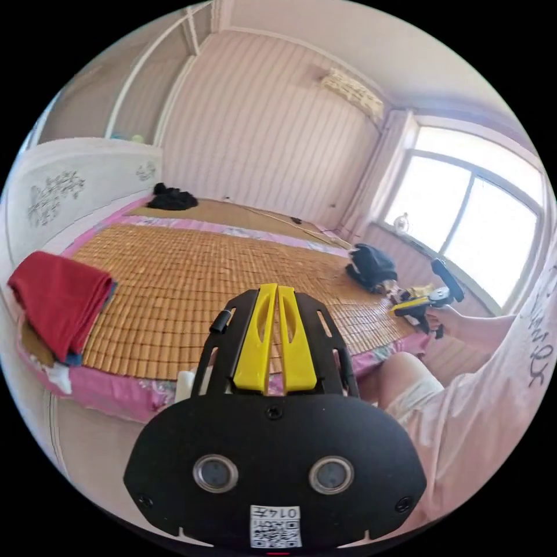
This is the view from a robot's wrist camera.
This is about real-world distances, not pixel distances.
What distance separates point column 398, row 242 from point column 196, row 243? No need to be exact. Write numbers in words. one hundred eighty-nine centimetres
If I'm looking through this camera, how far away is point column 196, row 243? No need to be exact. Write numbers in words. sixty-eight centimetres
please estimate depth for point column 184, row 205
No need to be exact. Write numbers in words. one hundred nine centimetres
